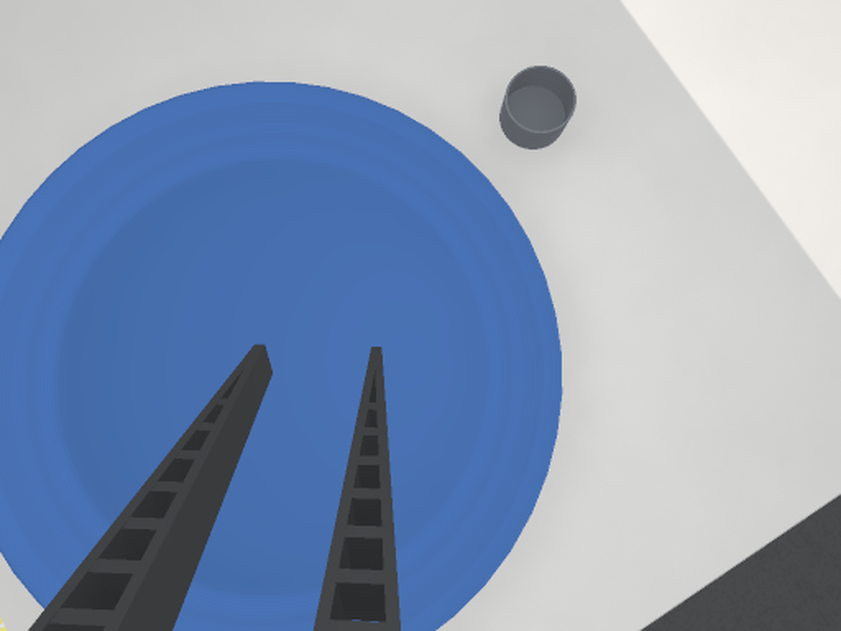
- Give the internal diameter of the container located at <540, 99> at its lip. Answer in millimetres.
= 31
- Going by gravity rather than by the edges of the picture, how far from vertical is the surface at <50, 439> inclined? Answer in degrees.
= 66
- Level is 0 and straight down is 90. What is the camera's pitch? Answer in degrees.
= 85
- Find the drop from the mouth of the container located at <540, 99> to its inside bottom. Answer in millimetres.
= 14
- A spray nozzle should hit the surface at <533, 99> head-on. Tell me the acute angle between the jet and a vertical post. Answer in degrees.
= 0
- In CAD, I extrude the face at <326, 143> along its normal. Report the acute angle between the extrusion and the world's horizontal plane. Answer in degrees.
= 64
